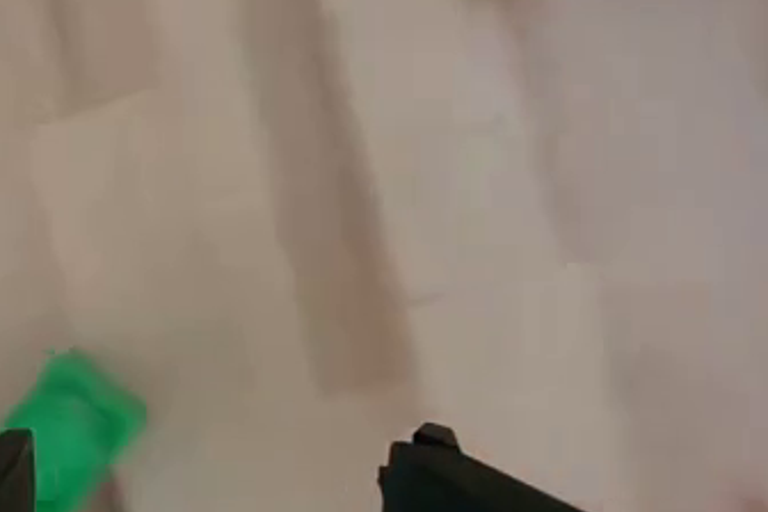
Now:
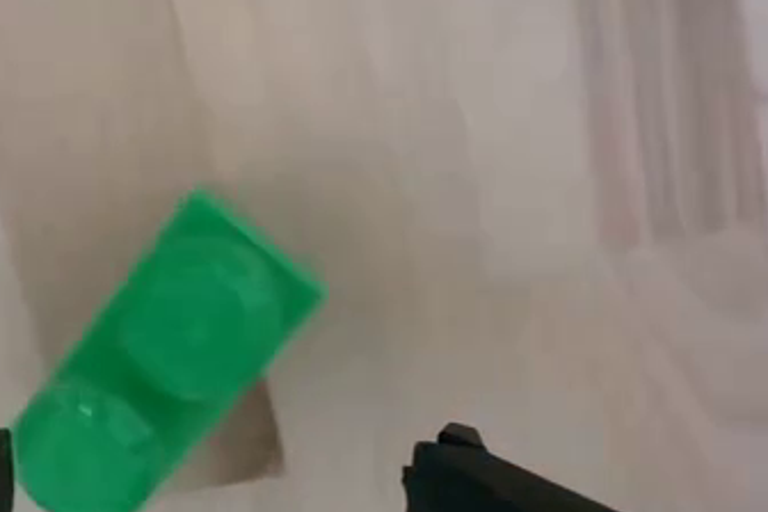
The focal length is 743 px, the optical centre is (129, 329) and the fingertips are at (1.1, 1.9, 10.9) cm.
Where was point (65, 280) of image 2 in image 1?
out of view
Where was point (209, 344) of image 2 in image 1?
[76, 446]
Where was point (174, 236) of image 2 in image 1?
[50, 376]
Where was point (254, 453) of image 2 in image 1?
out of view
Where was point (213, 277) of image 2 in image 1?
[78, 403]
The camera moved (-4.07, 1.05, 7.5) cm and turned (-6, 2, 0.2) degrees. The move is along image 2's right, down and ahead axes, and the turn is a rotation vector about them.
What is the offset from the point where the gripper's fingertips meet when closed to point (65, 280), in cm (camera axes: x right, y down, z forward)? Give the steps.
Match in image 1: out of view, so can't triangulate
Depth ≈ 16.1 cm
Right of the camera = (x - centre x) × depth / focal length = (65 - 129) × 16.1 / 743 = -1.4 cm
Down from the camera = (y - centre y) × depth / focal length = (280 - 329) × 16.1 / 743 = -1.1 cm
From the fingertips = (right, down, depth) - fingertips = (-1.4, -1.1, 16.1) - (1.1, 1.9, 10.9) = (-2.5, -3.0, 5.2) cm
Between the fingers? no
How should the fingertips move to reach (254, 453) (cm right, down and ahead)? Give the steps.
Match in image 1: out of view, so can't triangulate
Depth ≈ 16.0 cm
Right of the camera = (x - centre x) × depth / focal length = (254 - 129) × 16.0 / 743 = 2.7 cm
Down from the camera = (y - centre y) × depth / focal length = (453 - 329) × 16.0 / 743 = 2.7 cm
From the fingertips = (right, down, depth) - fingertips = (2.7, 2.7, 16.0) - (1.1, 1.9, 10.9) = (1.6, 0.8, 5.1) cm
Between the fingers? no
